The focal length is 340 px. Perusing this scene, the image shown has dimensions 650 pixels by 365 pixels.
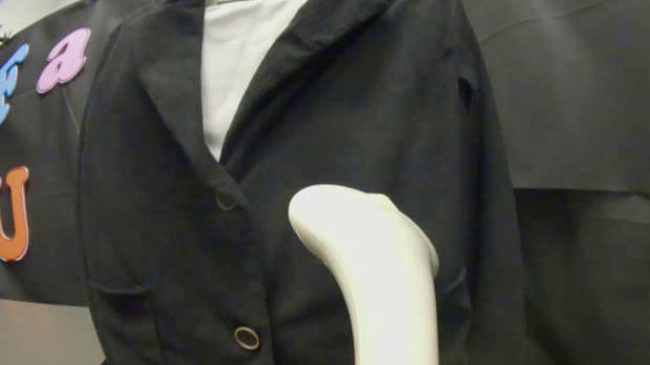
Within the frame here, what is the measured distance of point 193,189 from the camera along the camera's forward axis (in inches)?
10.64

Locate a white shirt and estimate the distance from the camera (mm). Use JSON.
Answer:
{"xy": [239, 61], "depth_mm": 295}

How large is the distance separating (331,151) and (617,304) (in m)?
0.48

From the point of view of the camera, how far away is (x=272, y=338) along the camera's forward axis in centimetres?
25.6

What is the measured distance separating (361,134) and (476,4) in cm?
75.8

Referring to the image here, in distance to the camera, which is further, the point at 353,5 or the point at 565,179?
the point at 565,179

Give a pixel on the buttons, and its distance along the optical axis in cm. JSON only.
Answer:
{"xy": [245, 338], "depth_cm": 25.2}

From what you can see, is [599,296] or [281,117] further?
[599,296]

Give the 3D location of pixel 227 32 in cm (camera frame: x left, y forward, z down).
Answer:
(10.8, 30.1, -17.8)

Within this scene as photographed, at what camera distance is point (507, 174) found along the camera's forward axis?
0.30 metres

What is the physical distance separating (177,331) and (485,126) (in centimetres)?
35.8

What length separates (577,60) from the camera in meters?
0.42

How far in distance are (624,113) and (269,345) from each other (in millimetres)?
555

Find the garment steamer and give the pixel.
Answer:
[379, 356]

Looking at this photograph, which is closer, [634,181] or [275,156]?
[275,156]

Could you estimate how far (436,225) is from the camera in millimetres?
269

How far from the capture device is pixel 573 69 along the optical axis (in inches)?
16.92

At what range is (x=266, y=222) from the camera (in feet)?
0.89

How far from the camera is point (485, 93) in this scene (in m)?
0.31

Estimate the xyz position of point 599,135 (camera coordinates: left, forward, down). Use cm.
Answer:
(-39.3, 38.0, -10.7)

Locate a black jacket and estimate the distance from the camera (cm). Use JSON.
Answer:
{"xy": [311, 177], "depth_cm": 27.6}
